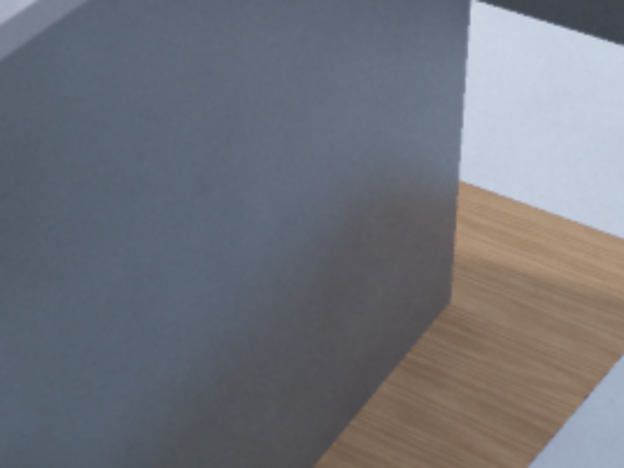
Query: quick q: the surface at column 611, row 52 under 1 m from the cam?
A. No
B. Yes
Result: B. Yes
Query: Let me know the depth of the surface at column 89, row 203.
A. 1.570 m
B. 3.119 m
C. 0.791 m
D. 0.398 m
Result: D. 0.398 m
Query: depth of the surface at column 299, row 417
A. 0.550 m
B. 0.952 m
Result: A. 0.550 m
